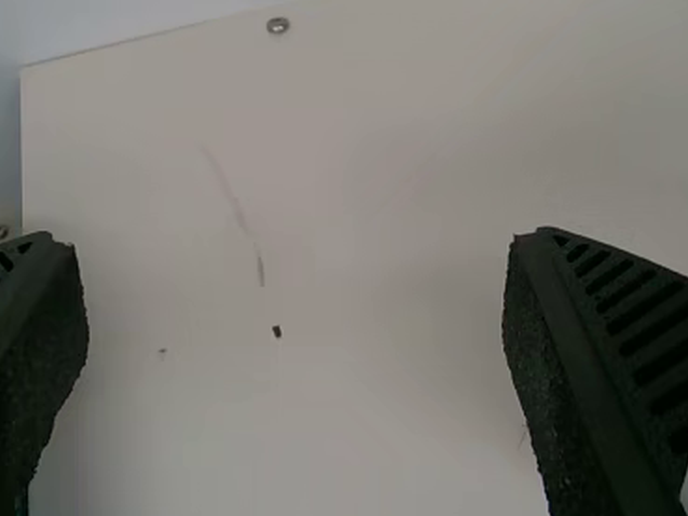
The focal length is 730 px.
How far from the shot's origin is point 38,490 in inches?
13.80

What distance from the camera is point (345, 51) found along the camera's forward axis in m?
0.449

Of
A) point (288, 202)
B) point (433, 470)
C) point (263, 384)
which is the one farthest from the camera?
point (288, 202)

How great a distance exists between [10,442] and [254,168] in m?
0.332

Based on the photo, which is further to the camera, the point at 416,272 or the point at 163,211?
the point at 163,211

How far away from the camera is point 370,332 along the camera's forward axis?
0.369 metres

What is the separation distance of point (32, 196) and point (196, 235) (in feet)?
0.349

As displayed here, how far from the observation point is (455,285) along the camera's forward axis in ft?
1.234

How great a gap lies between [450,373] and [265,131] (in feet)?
0.583

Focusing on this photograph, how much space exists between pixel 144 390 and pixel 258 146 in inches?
5.93

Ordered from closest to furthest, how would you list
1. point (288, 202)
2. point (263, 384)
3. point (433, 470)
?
point (433, 470), point (263, 384), point (288, 202)

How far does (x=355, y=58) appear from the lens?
1.465ft

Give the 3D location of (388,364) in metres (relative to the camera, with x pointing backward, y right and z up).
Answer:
(-0.362, 0.022, -0.051)

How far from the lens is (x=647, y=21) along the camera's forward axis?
0.439 meters

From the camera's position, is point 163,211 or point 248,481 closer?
point 248,481

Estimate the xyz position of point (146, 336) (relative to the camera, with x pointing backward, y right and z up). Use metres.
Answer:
(-0.379, -0.102, -0.040)

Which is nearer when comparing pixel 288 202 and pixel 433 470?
pixel 433 470

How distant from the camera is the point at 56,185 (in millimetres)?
425

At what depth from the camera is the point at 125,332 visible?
381 millimetres

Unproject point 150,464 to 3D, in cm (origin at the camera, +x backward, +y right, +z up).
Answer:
(-35.1, -9.1, -9.6)

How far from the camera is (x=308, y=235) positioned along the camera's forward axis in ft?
1.300

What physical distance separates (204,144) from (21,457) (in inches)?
13.58

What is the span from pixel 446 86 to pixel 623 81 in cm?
10.5
